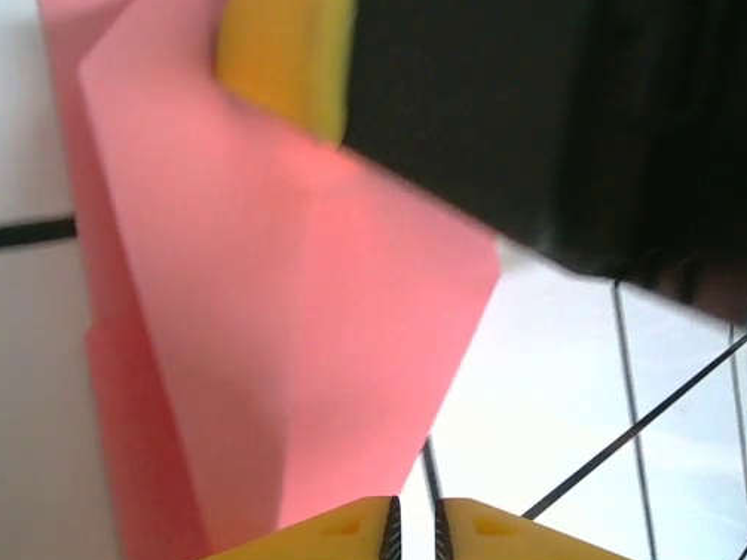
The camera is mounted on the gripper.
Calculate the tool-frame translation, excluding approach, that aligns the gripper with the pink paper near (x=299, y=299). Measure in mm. Left by 24 millimeters, up by 20 millimeters
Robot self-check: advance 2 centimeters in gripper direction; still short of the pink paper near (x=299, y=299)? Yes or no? Yes
